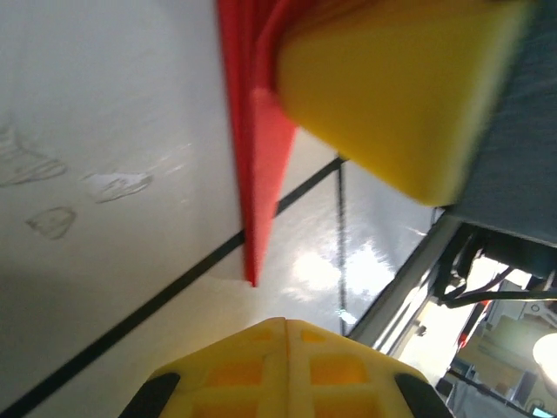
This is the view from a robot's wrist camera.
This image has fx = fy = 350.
<question>Tell me how far into the scene point (x=265, y=199) sits, measured from the camera.</question>
<answer>About 83 mm</answer>
<question>Estimate depth: point (x=170, y=337).</question>
<answer>About 77 mm</answer>
<question>From this vantage point, how far off is point (x=185, y=264)?</question>
<answer>About 73 mm</answer>
<question>Need the farther of point (x=201, y=315) and point (x=372, y=114) from the camera.</question>
<answer>Point (x=201, y=315)</answer>
